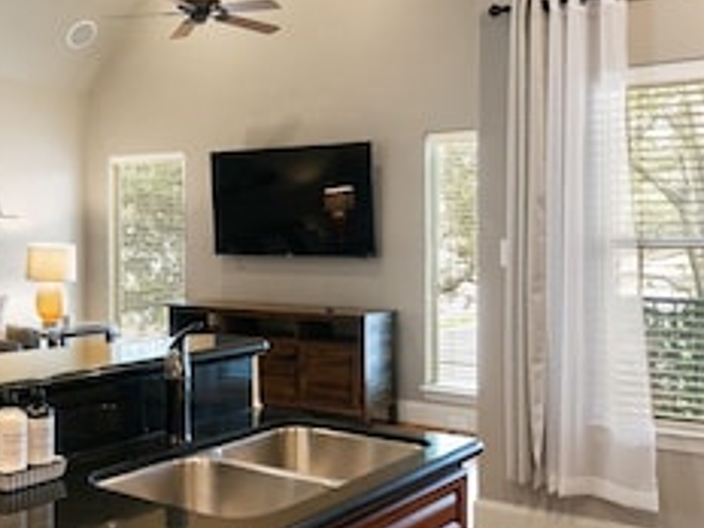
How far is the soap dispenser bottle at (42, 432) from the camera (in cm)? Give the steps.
Edge pixels: (41, 389), (42, 466)
Real span: about 15.6 cm
Apparent span = sqrt((42 - 41)^2 + (466 - 389)^2) = 77 px
Focal length: about 900 px
Distance from the camera = focal length * real span / apparent span = 900 * 15.6 / 77 = 182.3 cm
